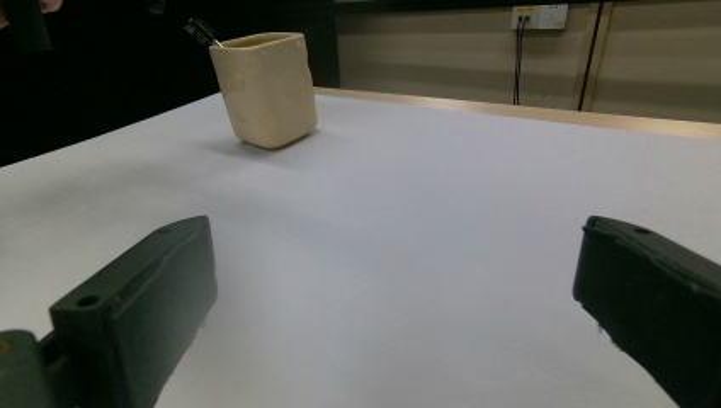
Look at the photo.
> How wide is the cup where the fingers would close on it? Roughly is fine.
4 inches
